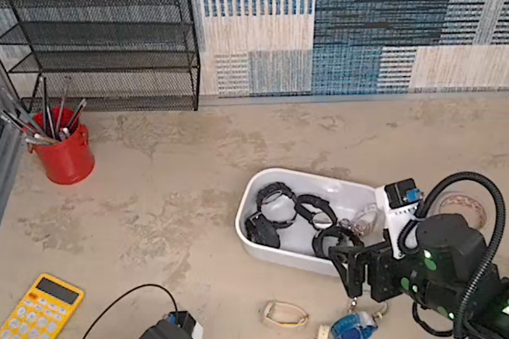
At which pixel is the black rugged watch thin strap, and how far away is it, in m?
(277, 202), 1.068 m
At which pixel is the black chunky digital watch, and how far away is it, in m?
(259, 230), 0.962 m
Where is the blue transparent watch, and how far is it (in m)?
(350, 330), 0.854 m
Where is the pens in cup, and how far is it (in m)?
(44, 128), 1.067 m
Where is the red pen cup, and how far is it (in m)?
(70, 160), 1.103 m
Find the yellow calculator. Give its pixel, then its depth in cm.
(37, 325), 91.5 cm
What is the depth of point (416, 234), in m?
0.642
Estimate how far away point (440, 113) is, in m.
1.213
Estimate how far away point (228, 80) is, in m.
1.235
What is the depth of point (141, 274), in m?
0.989
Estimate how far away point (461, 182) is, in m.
0.673
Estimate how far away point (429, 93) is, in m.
1.278
